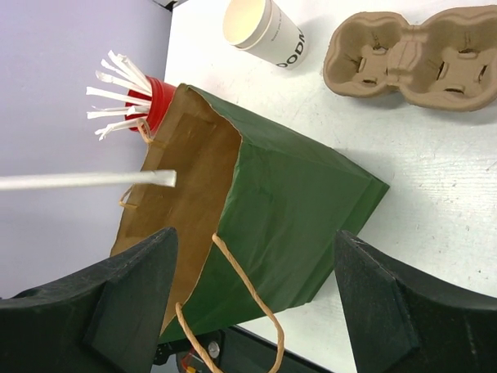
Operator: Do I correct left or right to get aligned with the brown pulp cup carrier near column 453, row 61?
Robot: For alignment with the brown pulp cup carrier near column 453, row 61, the direction of travel is right.
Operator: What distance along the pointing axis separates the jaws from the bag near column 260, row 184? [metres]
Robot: The forward distance from the fingertips along the gripper's axis to the bag near column 260, row 184 is 0.085 m.
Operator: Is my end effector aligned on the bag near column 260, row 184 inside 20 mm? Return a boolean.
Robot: False
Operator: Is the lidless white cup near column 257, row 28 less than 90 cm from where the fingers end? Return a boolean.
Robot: True
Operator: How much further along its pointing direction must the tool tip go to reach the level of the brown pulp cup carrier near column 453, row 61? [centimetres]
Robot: Moving straight along its axis, the tool tip reaches the level of the brown pulp cup carrier near column 453, row 61 after 27.5 cm.
